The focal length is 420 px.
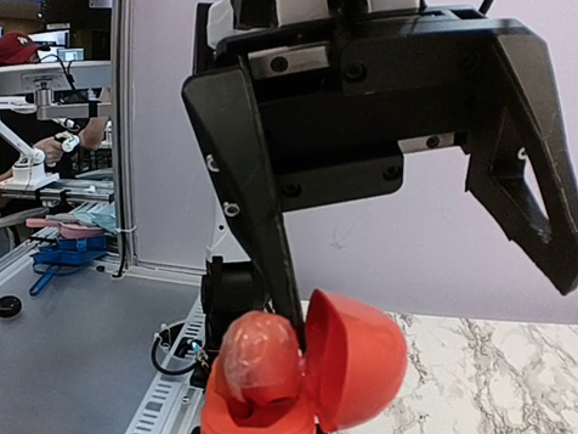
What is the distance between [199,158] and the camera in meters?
0.71

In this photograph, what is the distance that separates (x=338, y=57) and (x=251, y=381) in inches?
3.98

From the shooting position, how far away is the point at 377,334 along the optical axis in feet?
0.22

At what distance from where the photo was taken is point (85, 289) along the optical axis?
2.199 ft

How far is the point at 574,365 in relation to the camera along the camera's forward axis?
0.57 m

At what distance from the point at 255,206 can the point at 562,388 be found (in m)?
0.65

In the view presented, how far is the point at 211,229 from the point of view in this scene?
76.1 centimetres

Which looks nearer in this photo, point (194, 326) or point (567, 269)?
point (567, 269)

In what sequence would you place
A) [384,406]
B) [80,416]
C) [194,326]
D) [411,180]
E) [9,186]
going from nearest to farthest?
[384,406] → [80,416] → [194,326] → [411,180] → [9,186]

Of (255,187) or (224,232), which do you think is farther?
(224,232)

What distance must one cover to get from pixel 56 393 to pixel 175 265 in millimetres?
382

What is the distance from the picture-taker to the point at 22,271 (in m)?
0.70

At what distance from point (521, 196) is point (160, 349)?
0.53 meters

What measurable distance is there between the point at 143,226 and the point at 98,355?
0.30m

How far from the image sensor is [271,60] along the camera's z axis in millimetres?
133

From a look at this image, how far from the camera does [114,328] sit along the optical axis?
0.58 m

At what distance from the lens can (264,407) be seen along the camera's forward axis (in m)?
0.07

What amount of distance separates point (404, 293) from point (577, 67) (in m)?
0.54

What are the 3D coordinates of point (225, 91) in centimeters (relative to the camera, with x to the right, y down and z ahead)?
(-1.8, -3.5, 11.3)

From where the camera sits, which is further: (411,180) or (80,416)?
(411,180)

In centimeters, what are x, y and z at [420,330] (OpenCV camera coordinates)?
(22.2, 18.6, 65.9)

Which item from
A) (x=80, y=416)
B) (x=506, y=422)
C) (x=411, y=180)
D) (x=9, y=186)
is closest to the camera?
(x=80, y=416)

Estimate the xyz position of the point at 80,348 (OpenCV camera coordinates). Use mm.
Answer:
(-296, 187, 526)
